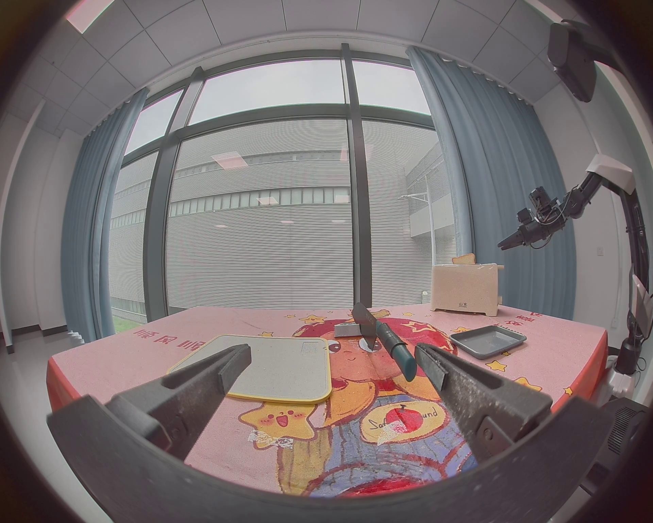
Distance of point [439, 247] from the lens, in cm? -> 105.4 centimeters
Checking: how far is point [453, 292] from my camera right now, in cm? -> 50.9 centimeters
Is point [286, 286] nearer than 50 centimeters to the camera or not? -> no
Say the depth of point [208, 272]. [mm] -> 1097 millimeters
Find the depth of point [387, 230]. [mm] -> 1061 millimeters
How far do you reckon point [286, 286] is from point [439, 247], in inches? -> 40.5 inches
